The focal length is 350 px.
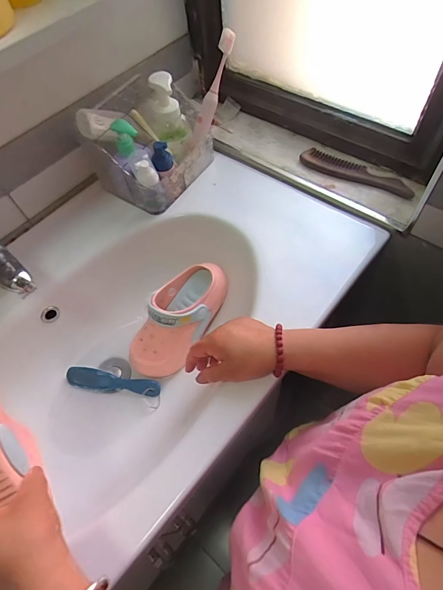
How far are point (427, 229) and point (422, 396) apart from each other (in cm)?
31.4

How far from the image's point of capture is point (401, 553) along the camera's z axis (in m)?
0.191

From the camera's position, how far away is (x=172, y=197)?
24.32 inches

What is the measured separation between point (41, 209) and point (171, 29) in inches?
15.60

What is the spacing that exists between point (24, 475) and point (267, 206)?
0.492 metres

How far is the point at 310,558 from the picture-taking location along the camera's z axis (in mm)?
220

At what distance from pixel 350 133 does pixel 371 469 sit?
53.0cm

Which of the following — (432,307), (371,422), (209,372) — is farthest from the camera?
(432,307)

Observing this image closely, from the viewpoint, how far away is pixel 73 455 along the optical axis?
528 millimetres

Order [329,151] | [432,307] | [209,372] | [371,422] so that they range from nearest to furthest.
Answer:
1. [371,422]
2. [209,372]
3. [432,307]
4. [329,151]

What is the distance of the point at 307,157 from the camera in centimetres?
60.7

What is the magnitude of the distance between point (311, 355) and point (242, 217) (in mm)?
284

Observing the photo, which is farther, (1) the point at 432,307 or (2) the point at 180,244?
(2) the point at 180,244

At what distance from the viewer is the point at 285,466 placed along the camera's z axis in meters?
0.377

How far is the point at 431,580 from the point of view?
173 mm

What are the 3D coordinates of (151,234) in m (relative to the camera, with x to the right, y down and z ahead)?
(-0.122, -0.106, 0.611)

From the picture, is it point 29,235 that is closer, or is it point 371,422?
point 371,422

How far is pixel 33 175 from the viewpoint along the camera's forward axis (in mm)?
564

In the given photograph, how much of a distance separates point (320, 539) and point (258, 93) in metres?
0.694

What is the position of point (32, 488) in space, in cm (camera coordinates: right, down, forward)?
(-17.7, 18.1, 32.7)

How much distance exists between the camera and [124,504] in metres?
0.387

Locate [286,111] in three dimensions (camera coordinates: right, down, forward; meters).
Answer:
(0.120, -0.339, 0.644)
